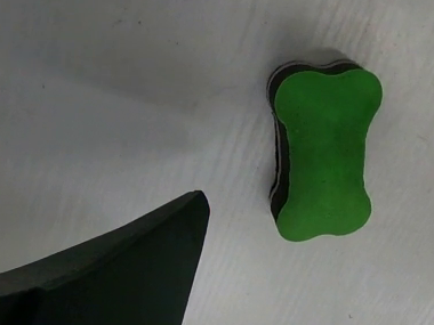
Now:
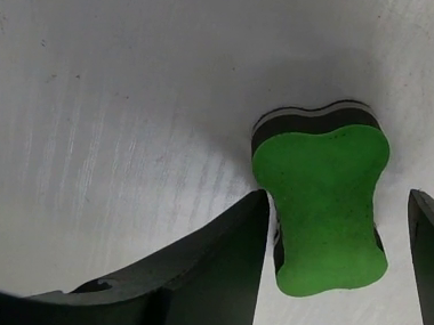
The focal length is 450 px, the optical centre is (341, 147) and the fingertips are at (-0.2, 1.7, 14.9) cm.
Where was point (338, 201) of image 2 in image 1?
[338, 139]
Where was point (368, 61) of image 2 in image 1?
[367, 22]
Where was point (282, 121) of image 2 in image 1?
[298, 67]
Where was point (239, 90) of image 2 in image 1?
[263, 44]
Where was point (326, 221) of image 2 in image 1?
[326, 158]
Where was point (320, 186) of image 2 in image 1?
[326, 122]
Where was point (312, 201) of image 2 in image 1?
[318, 136]
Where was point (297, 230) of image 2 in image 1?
[303, 166]
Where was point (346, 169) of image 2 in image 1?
[347, 108]
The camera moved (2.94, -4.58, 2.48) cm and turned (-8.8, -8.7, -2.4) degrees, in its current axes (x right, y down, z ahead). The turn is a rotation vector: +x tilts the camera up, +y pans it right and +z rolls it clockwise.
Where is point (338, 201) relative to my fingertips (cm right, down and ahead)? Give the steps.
Match in image 1: (338, 139)
Lens distortion: small
Corrected for the turn = (338, 139) rotated by (8.8, 8.7, 2.4) degrees = (409, 70)
Shift in y = 70 − 201 = -131 px
Pixels from centre = 70 − 147 = -77 px
Depth = (focal length × move down − pixels from centre × move ahead) / shift = (450 × (-4.58) − (-77) × 2.48) / (-131) = (-2061 − (-190.96)) / (-131) = -1870.04 / (-131) = 14.3 cm
Right of the camera = (x − centre x) × depth / focal length = (338 − 341) × 14.3 / 450 = -0.1 cm
Down from the camera = (y − centre y) × depth / focal length = (201 − 147) × 14.3 / 450 = 1.7 cm
Offset = (right, down, depth) − fingertips = (-0.1, 1.7, 14.3) − (-0.2, 1.7, 14.9) = (0.1, 0.0, -0.6) cm
Would the fingertips close on that exact spot? yes
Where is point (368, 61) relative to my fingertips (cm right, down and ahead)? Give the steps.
Match in image 1: (367, 22)
Lens distortion: small
Corrected for the turn = (367, 22) rotated by (8.8, 8.7, 2.4) degrees = (448, -58)
Shift in y = -58 − 61 = -119 px
Pixels from centre = -58 − 147 = -205 px
Depth = (focal length × move down − pixels from centre × move ahead) / shift = (450 × (-4.58) − (-205) × 2.48) / (-119) = (-2061 − (-508.4)) / (-119) = -1552.6 / (-119) = 13.0 cm
Right of the camera = (x − centre x) × depth / focal length = (368 − 341) × 13.0 / 450 = 0.8 cm
Down from the camera = (y − centre y) × depth / focal length = (61 − 147) × 13.0 / 450 = -2.5 cm
Offset = (right, down, depth) − fingertips = (0.8, -2.5, 13.0) − (-0.2, 1.7, 14.9) = (1.0, -4.2, -1.9) cm
Would the fingertips close on that exact spot? no
